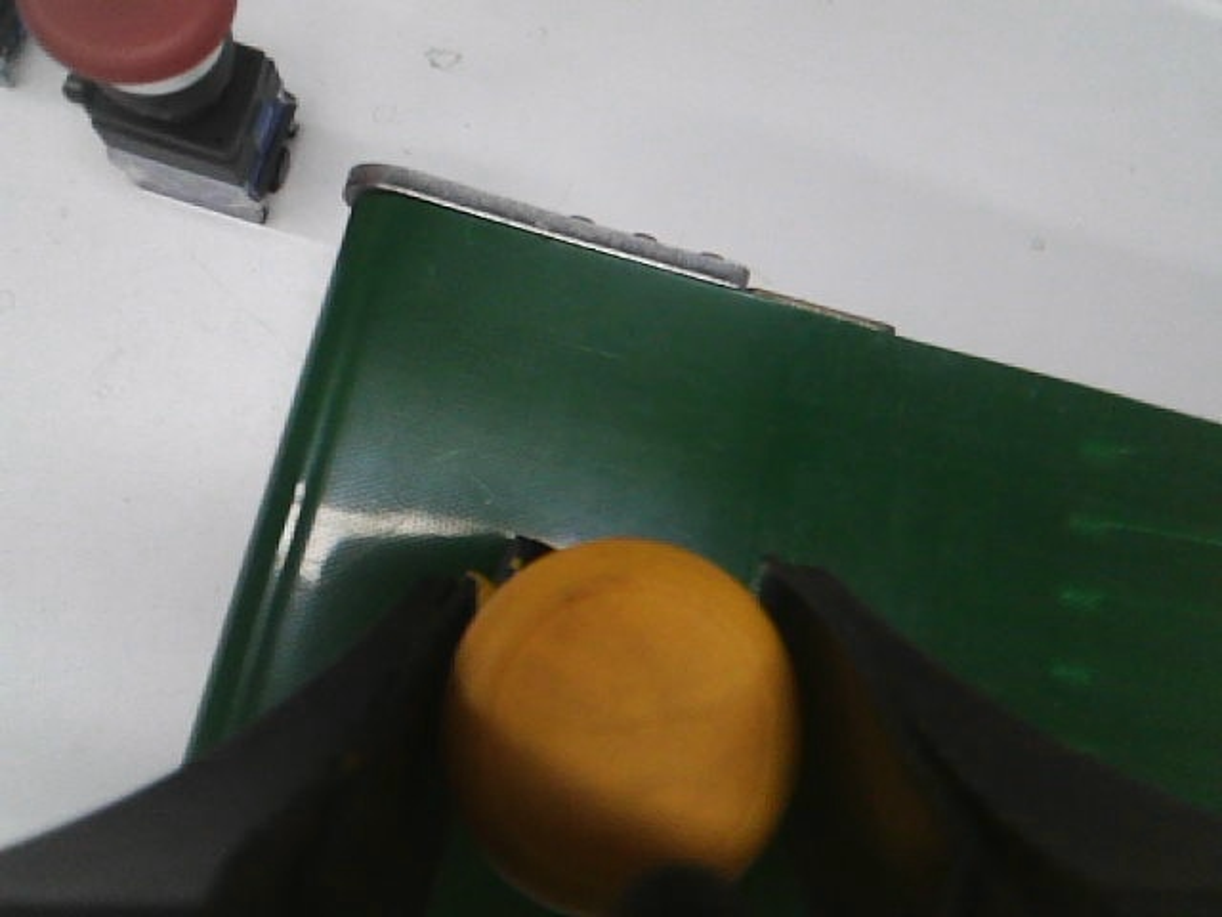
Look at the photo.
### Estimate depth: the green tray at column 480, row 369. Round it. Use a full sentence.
Relative to the camera, the green tray at column 480, row 369 sits at a depth of 7 inches.

